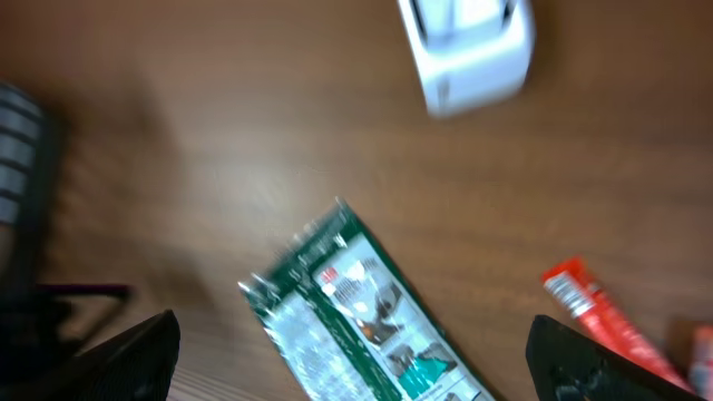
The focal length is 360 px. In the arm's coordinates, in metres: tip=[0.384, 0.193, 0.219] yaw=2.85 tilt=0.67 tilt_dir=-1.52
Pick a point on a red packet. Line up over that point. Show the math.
Red packet: pixel (570, 284)
Spot straight below the gripper: (422, 290)
Gap right in the picture ≈ 0.114 m
Gap up in the picture ≈ 0.007 m
Picture right, in the arm's axes = (cos(yaw), sin(yaw)) = (cos(2.85), sin(2.85)) = (-0.958, 0.287)
Picture up, in the arm's axes = (-sin(yaw), cos(yaw)) = (-0.287, -0.958)
Move = gap right × picture right + gap up × picture up = 0.114 × (-0.958, 0.287) + 0.007 × (-0.287, -0.958) = (-0.111, 0.026) m
Target = tip + move = (0.384, 0.193) + (-0.111, 0.026) = (0.273, 0.219) m
Distance to move = √((-0.111)² + 0.026²) = 0.114 m
Lined up to begin with (within 0.02 m)? 0.114 ≥ 0.02, so no
